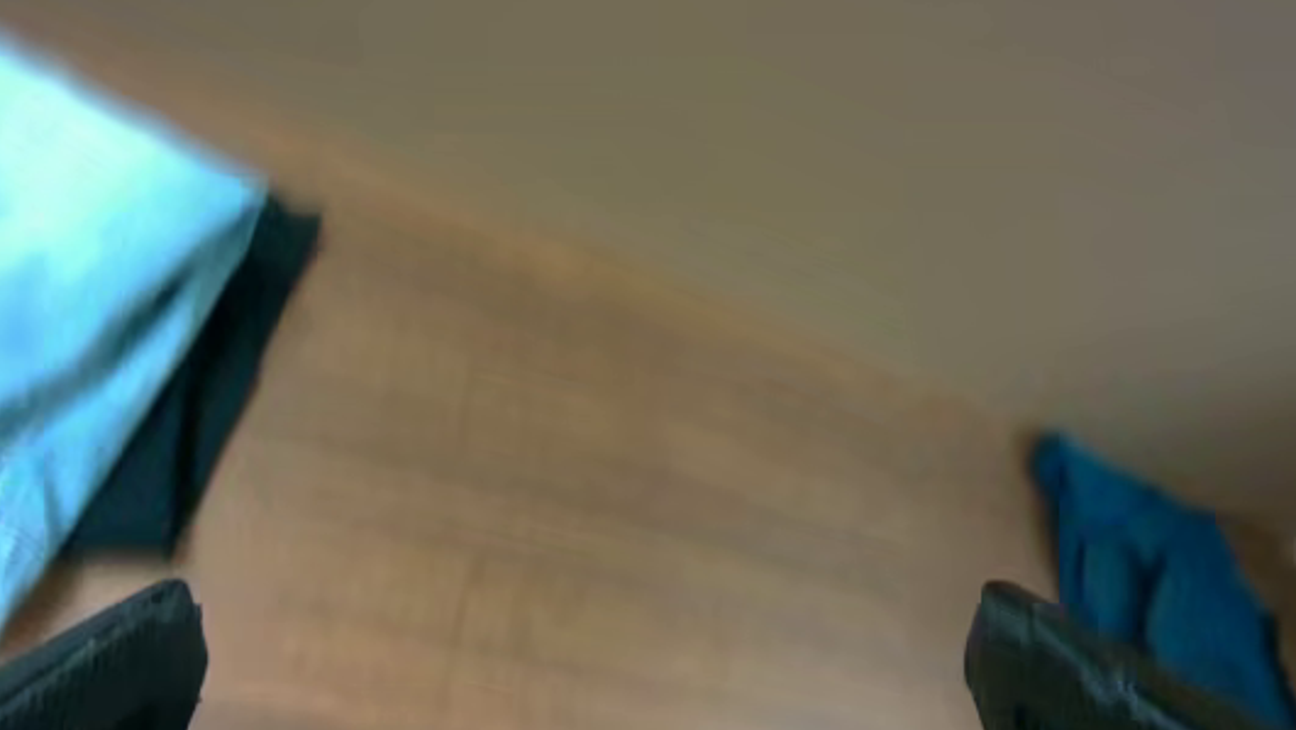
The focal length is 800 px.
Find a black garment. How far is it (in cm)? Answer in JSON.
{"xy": [147, 496], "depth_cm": 36.6}
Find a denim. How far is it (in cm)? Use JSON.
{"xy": [30, 225], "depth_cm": 37.1}
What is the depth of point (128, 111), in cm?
52.5
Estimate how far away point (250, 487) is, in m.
0.42
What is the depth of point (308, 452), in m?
0.44
